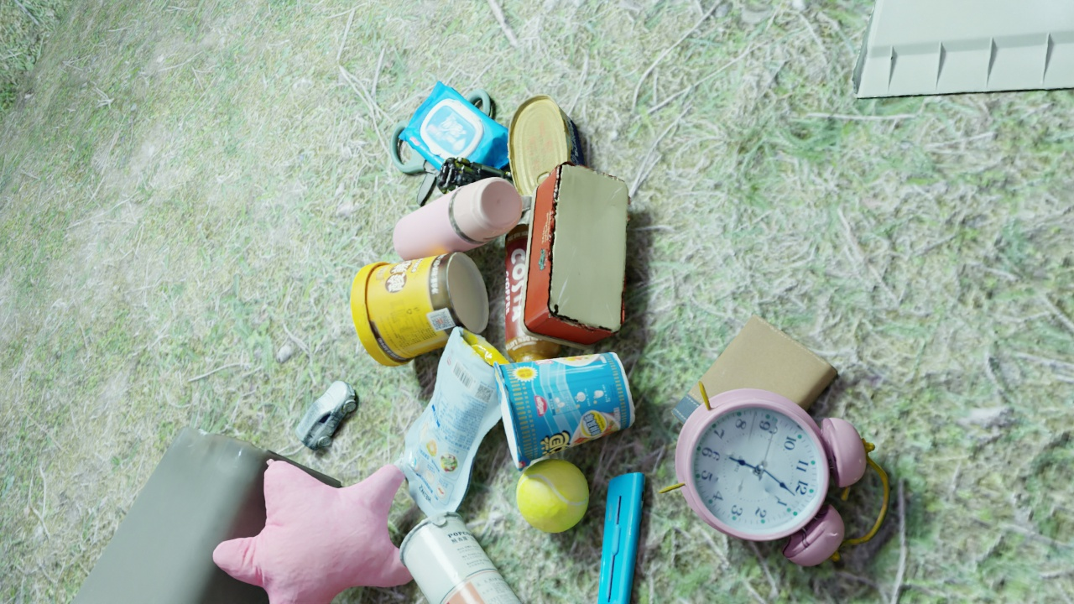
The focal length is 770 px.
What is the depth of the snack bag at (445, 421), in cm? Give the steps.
Edges: (489, 344), (418, 506)
Actual size across the view ≈ 18.1 cm
Size in pixels = sqrt((489 - 418)^2 + (506 - 344)^2) = 177 px
Distance from the camera = focal length * actual size / size in pixels = 770 * 18.1 / 177 = 78.7 cm
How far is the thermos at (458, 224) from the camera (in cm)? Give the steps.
Edges: (396, 254), (517, 192)
Actual size across the view ≈ 15.0 cm
Size in pixels = sqrt((517 - 396)^2 + (254 - 192)^2) = 136 px
Distance from the camera = focal length * actual size / size in pixels = 770 * 15.0 / 136 = 84.9 cm
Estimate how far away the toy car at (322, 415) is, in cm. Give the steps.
Edges: (350, 384), (306, 446)
Actual size across the view ≈ 9.1 cm
Size in pixels = sqrt((350 - 306)^2 + (446 - 384)^2) = 76 px
Distance from the camera = focal length * actual size / size in pixels = 770 * 9.1 / 76 = 92.2 cm
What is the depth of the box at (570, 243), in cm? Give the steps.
Edges: (582, 165), (573, 346)
Actual size across the view ≈ 17.6 cm
Size in pixels = sqrt((582 - 573)^2 + (346 - 165)^2) = 181 px
Distance from the camera = focal length * actual size / size in pixels = 770 * 17.6 / 181 = 74.9 cm
